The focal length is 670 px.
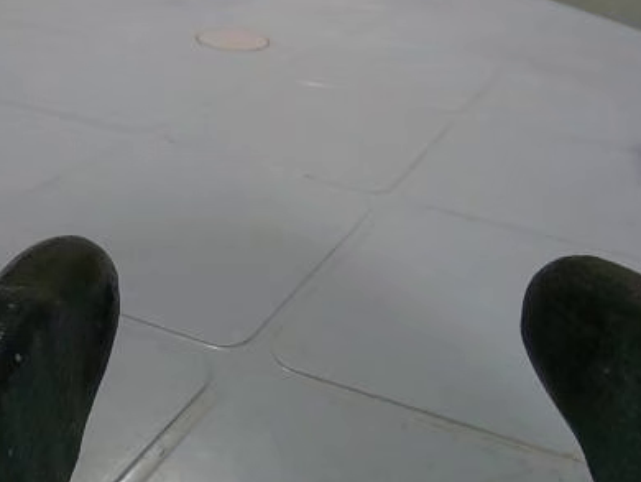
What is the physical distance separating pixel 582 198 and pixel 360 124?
0.348ft

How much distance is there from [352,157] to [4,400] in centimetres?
23.9

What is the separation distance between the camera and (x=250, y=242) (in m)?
0.223

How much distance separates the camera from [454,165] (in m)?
0.297

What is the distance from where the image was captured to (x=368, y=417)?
0.163m

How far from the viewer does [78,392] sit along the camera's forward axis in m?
0.085

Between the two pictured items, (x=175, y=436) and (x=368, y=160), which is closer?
(x=175, y=436)

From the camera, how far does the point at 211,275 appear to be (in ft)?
0.671

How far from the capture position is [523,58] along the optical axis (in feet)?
1.520

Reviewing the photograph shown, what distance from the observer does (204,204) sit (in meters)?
0.241

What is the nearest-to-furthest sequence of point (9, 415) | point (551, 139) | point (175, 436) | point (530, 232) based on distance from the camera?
point (9, 415)
point (175, 436)
point (530, 232)
point (551, 139)

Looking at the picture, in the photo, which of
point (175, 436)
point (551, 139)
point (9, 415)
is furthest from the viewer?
point (551, 139)

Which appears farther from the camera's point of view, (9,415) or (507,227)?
(507,227)

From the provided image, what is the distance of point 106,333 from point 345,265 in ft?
0.426

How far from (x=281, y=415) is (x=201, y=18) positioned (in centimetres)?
37.4

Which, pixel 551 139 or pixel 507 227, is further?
pixel 551 139

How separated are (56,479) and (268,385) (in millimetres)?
91

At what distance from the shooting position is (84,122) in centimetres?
28.9

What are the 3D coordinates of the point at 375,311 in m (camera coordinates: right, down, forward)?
(0.016, 0.021, 0.200)

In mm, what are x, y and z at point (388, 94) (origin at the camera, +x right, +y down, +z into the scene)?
(37, -81, 369)

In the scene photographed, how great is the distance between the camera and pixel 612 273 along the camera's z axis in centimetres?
9.1

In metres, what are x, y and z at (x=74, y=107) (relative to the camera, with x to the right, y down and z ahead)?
(-0.114, -0.062, 0.302)

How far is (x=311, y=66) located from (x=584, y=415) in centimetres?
33.2
